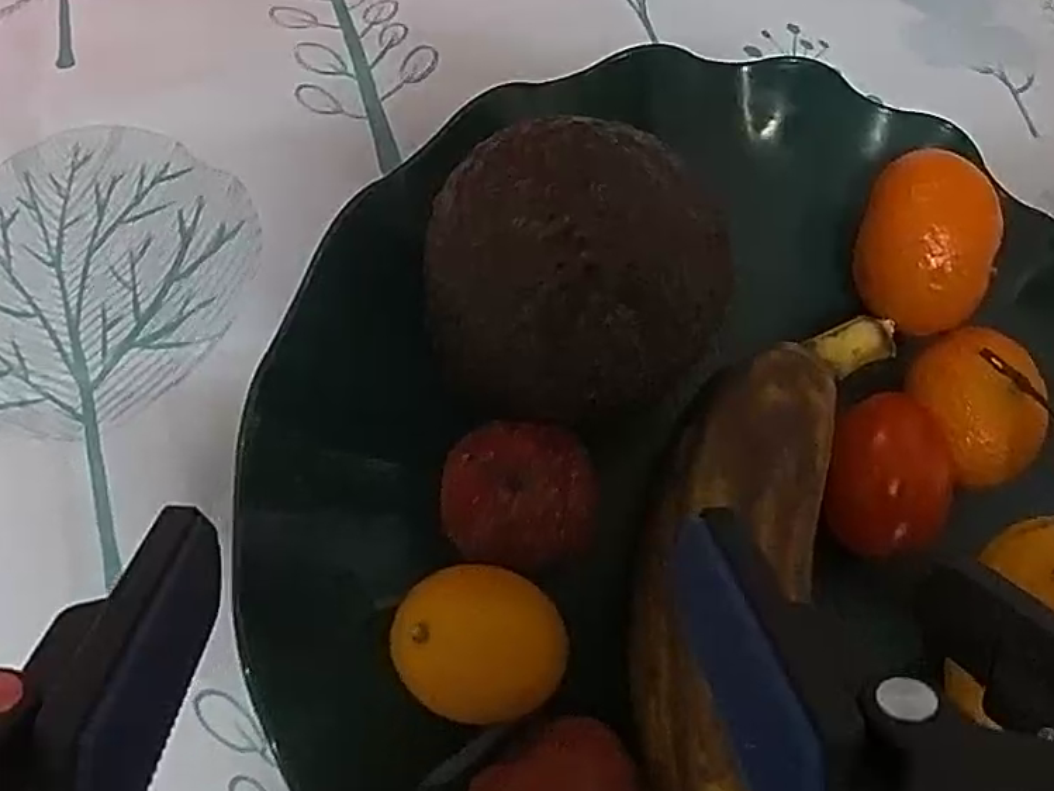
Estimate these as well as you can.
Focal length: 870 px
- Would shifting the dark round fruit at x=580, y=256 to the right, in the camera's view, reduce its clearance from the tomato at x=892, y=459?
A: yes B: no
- A
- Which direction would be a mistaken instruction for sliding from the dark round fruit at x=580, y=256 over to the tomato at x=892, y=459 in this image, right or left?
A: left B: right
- A
